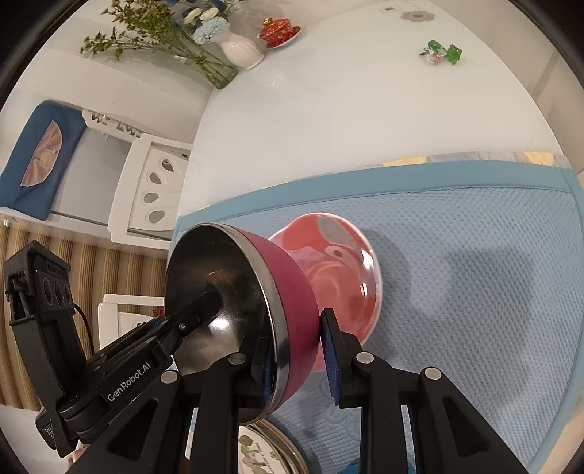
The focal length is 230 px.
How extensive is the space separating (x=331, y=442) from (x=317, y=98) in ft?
1.69

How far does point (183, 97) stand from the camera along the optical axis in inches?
21.14

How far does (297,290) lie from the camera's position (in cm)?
10.3

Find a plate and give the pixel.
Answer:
(263, 452)

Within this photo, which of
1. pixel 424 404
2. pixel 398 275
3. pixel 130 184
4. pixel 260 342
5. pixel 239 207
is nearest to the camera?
pixel 424 404

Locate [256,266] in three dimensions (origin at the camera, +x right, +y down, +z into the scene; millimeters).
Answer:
(-14, 7, 94)

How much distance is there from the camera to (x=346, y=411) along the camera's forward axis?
0.20 meters

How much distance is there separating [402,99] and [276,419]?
47.9 centimetres

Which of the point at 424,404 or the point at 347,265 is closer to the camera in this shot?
the point at 424,404

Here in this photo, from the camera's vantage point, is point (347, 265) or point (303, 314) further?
point (347, 265)

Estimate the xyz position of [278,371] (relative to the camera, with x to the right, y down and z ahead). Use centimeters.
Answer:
(-0.5, 4.7, 7.9)

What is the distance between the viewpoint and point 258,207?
0.34 metres

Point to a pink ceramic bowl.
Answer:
(336, 269)

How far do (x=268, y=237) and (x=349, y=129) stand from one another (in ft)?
0.64

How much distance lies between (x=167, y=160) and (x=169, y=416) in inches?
28.23

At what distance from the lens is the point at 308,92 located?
33.5 cm

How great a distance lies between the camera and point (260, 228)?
0.33 meters

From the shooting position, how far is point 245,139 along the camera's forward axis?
411 mm

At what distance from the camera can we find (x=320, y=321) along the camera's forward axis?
4.42 inches
